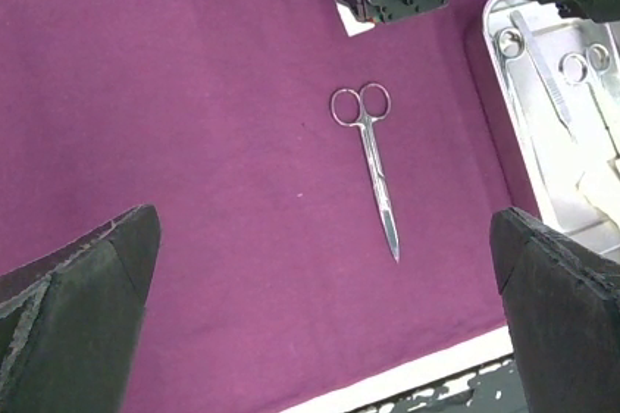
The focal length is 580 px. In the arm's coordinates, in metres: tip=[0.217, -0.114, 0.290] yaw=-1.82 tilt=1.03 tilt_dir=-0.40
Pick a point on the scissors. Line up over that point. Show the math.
Scissors: at (365, 119)
Going straight down, the gripper lands at: (241, 229)
Error right in the image ≈ 0.093 m
Error up in the image ≈ 0.084 m
Image right, in the arm's axes = (cos(yaw), sin(yaw)) = (cos(-1.82), sin(-1.82)) = (-0.247, -0.969)
Image up, in the arm's axes = (-sin(yaw), cos(yaw)) = (0.969, -0.247)
Move = error right * image right + error up * image up = 0.093 * (-0.247, -0.969) + 0.084 * (0.969, -0.247) = (0.058, -0.111) m
Goal = tip + move = (0.217, -0.114) + (0.058, -0.111) = (0.275, -0.225) m
Distance to move = sqrt(0.058^2 + (-0.111)^2) = 0.125 m
Lined up to begin with (within 0.02 m)? 0.125 >= 0.02, so no
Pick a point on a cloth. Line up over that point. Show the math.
Cloth: at (130, 31)
Going straight down, the gripper lands at: (241, 229)
Error right in the image ≈ -0.083 m
Error up in the image ≈ 0.140 m
Image right, in the arm's axes = (cos(yaw), sin(yaw)) = (cos(-1.82), sin(-1.82)) = (-0.247, -0.969)
Image up, in the arm's axes = (-sin(yaw), cos(yaw)) = (0.969, -0.247)
Move = error right * image right + error up * image up = -0.083 * (-0.247, -0.969) + 0.140 * (0.969, -0.247) = (0.156, 0.046) m
Goal = tip + move = (0.217, -0.114) + (0.156, 0.046) = (0.373, -0.068) m
Distance to move = sqrt(0.156^2 + 0.046^2) = 0.163 m
Lined up to begin with (within 0.02 m)? 0.163 >= 0.02, so no
